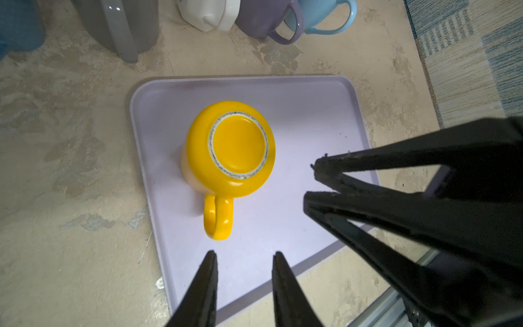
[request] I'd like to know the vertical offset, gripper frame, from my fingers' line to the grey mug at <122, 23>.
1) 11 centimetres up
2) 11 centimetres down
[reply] 1) 11 centimetres up
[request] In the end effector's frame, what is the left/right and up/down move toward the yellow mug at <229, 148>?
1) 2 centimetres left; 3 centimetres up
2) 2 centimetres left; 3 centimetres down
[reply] 1) 2 centimetres left; 3 centimetres up
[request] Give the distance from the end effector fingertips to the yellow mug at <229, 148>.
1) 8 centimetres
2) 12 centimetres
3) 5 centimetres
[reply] 1) 8 centimetres
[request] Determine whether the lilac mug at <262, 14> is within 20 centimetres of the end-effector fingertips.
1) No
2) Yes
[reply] 1) No
